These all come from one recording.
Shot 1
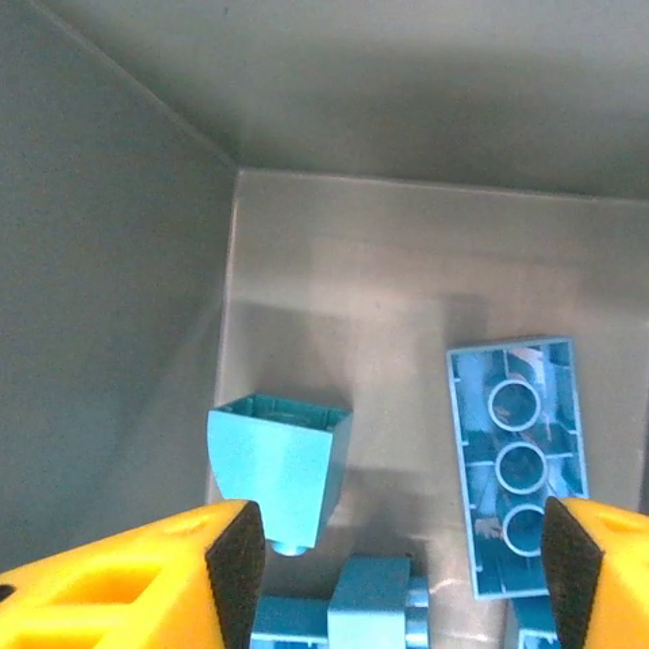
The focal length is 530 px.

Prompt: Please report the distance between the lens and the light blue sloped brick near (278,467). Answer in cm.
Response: 12.9 cm

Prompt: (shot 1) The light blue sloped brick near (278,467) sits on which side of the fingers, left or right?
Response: left

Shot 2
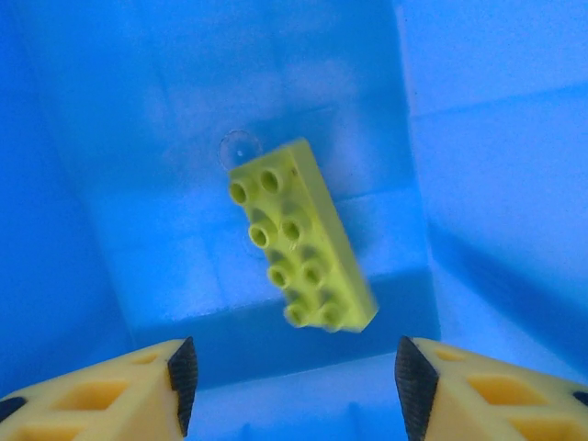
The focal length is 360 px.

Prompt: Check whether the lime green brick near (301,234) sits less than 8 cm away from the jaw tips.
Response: yes

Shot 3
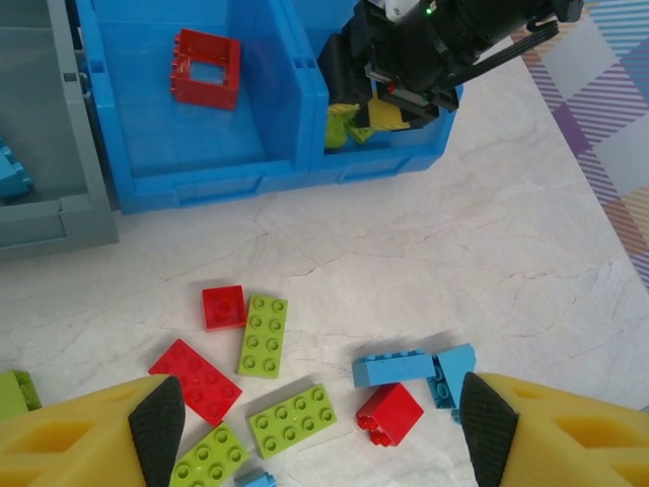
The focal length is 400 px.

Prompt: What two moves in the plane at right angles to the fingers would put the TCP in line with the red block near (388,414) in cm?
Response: right by 5.5 cm / down by 18.7 cm

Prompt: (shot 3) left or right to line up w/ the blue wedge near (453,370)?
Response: right

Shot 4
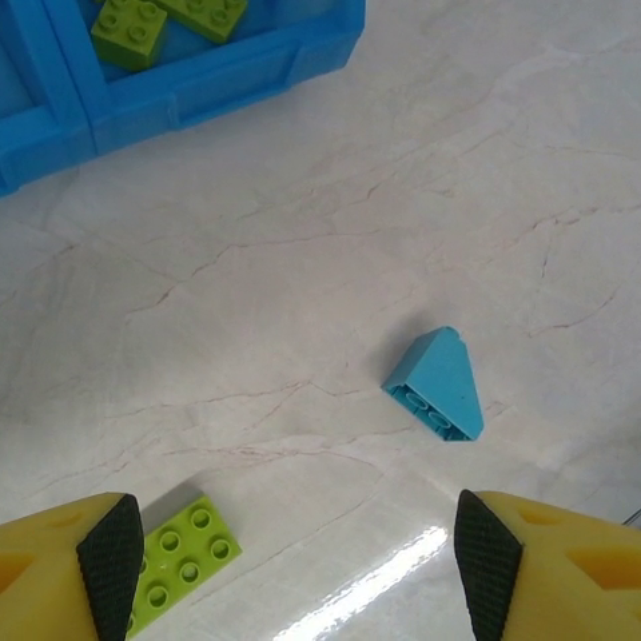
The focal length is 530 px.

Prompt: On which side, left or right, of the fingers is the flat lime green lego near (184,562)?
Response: left

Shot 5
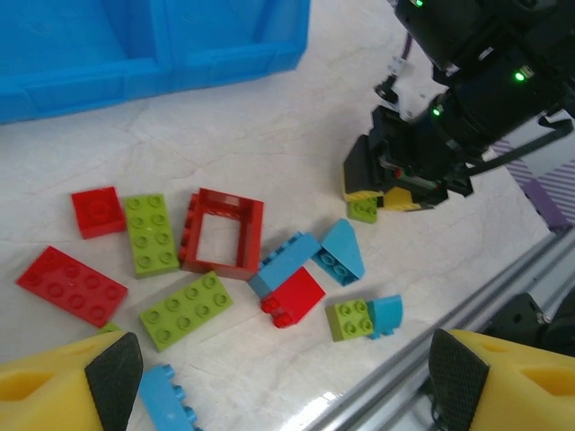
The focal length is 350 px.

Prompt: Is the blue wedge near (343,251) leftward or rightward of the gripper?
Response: right

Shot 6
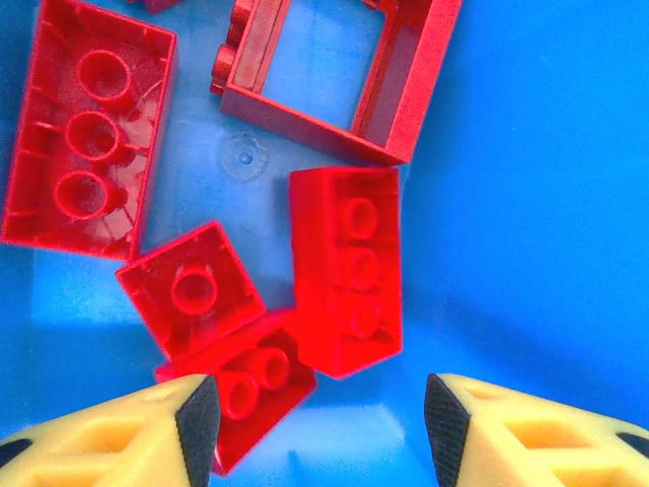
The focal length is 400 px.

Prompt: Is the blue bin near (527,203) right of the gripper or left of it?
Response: right

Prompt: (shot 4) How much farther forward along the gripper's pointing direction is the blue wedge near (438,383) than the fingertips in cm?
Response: 15.7 cm

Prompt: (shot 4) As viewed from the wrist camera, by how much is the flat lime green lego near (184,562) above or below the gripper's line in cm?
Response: down by 12.4 cm

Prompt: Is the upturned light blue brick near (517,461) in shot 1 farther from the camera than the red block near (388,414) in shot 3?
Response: no

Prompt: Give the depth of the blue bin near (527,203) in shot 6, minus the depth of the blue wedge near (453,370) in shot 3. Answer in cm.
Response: -24.4 cm

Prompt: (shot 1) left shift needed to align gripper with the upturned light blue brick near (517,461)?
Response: no

